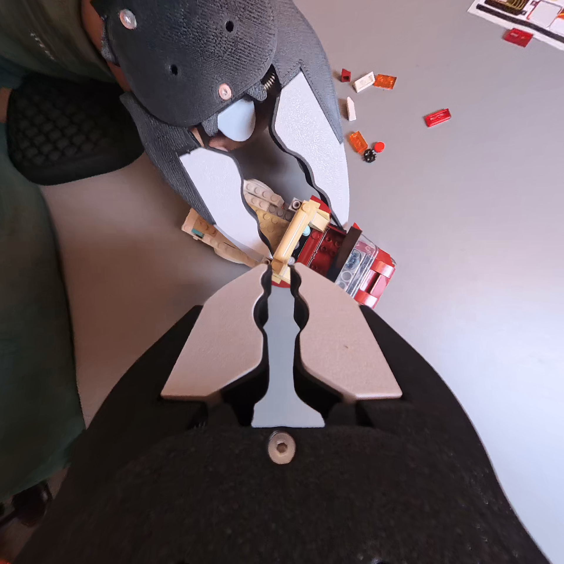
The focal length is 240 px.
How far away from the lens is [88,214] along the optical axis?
0.267 meters

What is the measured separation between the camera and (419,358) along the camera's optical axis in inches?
2.90

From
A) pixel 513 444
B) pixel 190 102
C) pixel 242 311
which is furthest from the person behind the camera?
pixel 513 444

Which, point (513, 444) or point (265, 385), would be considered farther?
point (513, 444)

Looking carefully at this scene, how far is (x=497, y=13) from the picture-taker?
184 millimetres

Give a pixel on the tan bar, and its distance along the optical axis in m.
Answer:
[293,235], 0.140 m

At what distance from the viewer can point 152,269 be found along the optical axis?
24.8 cm

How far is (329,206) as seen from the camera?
0.511 ft

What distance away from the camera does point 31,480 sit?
0.749ft

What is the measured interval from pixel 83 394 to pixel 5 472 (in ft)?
0.241

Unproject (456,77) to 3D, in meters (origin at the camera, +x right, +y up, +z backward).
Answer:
(0.140, 0.164, -0.190)

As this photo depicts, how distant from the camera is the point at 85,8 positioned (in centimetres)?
14.2

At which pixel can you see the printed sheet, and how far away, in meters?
(525, 18), 0.180 meters

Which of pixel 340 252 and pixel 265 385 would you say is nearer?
pixel 265 385

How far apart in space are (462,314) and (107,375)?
0.346 m

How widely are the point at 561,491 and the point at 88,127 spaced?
1.680 ft

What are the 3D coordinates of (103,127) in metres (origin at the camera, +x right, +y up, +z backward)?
(-0.181, 0.157, -0.240)

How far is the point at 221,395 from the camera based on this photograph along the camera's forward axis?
0.210 feet

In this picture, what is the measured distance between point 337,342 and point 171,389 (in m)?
0.052
